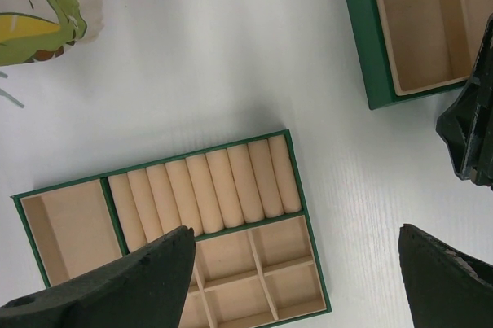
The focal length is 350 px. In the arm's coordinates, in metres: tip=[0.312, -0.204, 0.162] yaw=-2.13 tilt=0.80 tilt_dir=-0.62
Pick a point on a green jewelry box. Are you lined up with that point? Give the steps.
Green jewelry box: pixel (223, 189)
Going straight down, the gripper lands at: (286, 199)
Error right in the image ≈ -0.049 m
Error up in the image ≈ 0.008 m
Image right, in the arm's axes = (cos(yaw), sin(yaw)) = (cos(-2.13), sin(-2.13)) = (-0.531, -0.848)
Image up, in the arm's axes = (-sin(yaw), cos(yaw)) = (0.848, -0.531)
Move = error right * image right + error up * image up = -0.049 * (-0.531, -0.848) + 0.008 * (0.848, -0.531) = (0.033, 0.037) m
Goal = tip + move = (0.312, -0.204) + (0.033, 0.037) = (0.345, -0.167) m
Distance to move = sqrt(0.033^2 + 0.037^2) = 0.050 m
Lined up (within 0.02 m)? 0.050 >= 0.02, so no
